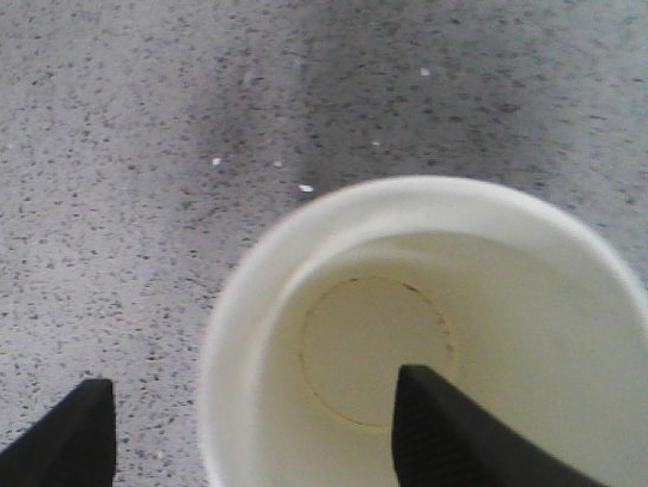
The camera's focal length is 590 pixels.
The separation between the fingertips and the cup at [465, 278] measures 85 millimetres.
